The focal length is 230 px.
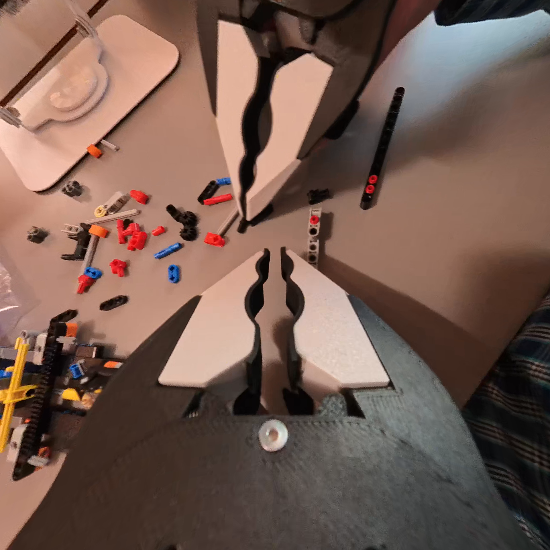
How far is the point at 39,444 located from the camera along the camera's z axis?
0.539 ft

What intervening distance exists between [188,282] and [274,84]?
0.460ft

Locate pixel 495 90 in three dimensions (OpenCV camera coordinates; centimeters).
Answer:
(16.2, -13.5, 17.0)

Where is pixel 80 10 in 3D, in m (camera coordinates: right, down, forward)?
(-0.216, -0.295, 0.257)

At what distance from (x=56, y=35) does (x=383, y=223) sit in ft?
1.707

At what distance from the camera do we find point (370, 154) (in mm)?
178

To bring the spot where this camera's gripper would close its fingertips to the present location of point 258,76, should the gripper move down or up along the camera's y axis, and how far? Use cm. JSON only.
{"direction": "up", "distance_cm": 8.3}

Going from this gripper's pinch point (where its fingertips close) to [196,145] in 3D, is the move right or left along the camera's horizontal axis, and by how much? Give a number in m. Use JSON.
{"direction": "left", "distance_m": 0.075}

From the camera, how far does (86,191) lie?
235 mm

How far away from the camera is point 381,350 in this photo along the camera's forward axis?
0.237 ft

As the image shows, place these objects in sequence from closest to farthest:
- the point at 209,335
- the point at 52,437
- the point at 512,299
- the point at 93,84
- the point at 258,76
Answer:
1. the point at 209,335
2. the point at 258,76
3. the point at 512,299
4. the point at 52,437
5. the point at 93,84

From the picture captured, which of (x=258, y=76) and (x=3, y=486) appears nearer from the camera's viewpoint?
(x=258, y=76)

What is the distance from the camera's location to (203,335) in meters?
0.077

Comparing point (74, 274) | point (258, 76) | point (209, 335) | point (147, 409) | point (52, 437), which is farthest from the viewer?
point (74, 274)

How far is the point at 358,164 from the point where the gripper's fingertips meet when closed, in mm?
99

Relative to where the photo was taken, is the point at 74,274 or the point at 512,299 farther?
the point at 74,274

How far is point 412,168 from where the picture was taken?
169 millimetres

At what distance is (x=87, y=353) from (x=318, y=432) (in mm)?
196

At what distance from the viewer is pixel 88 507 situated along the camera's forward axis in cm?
4.0

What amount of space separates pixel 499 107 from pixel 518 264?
11.8 cm

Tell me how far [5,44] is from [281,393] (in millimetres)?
633

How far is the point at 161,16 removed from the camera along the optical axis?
28.5 cm

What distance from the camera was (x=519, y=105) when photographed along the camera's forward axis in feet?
0.535

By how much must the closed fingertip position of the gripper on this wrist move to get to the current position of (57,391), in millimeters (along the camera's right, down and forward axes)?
(-165, 104, 23)

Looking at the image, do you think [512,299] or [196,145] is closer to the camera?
[512,299]

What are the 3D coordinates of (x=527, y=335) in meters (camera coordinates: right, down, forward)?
(0.132, 0.032, 0.120)

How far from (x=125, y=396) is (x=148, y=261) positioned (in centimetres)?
16.0
